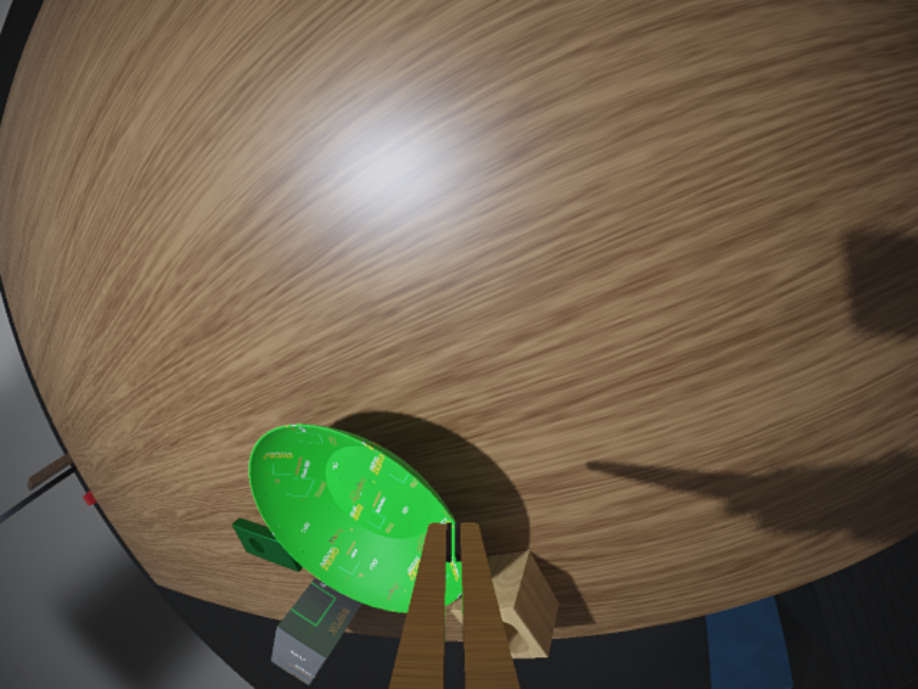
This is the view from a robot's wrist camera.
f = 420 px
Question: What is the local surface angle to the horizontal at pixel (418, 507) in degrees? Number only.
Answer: 0

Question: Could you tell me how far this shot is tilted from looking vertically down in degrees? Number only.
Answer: 27

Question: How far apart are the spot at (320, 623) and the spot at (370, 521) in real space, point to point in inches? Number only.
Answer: 4

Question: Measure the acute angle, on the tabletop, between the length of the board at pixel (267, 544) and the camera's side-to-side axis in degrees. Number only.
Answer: 8

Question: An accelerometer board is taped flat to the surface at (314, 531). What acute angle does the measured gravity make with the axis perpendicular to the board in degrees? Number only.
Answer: 46

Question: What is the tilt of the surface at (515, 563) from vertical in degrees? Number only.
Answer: 0

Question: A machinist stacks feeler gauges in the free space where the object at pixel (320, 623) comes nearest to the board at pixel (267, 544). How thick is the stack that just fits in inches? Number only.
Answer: 1

